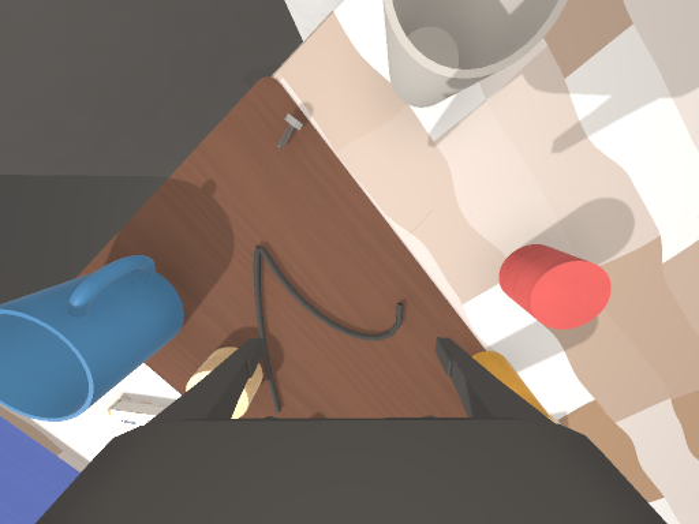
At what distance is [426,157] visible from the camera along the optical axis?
0.637ft

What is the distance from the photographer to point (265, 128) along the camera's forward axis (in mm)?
194

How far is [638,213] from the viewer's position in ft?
0.65

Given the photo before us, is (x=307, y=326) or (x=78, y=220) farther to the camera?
(x=78, y=220)

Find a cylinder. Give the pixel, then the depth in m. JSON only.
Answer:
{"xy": [554, 285], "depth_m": 0.172}

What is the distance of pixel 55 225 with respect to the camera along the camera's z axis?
1046 mm

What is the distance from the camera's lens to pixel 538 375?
0.24 metres

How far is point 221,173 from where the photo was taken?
206 mm

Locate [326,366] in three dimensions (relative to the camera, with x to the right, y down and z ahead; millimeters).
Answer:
(-22, 102, 255)

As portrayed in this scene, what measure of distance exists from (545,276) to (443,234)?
0.07 meters

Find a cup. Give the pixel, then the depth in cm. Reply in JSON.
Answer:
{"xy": [459, 42], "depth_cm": 16.5}

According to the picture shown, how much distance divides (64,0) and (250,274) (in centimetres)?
46.4

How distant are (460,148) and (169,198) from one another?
23.1cm

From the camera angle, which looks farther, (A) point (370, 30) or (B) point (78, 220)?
(B) point (78, 220)

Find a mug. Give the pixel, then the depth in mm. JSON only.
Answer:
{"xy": [92, 333], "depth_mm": 168}

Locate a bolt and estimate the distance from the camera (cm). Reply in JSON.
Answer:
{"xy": [290, 130], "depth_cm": 18.6}

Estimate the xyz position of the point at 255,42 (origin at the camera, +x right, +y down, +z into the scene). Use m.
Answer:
(-0.229, -0.538, 0.643)

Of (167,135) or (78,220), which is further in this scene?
(78,220)

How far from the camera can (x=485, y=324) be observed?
0.762 ft

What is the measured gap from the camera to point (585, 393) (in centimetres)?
24.8

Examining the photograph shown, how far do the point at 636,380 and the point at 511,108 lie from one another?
26.9cm
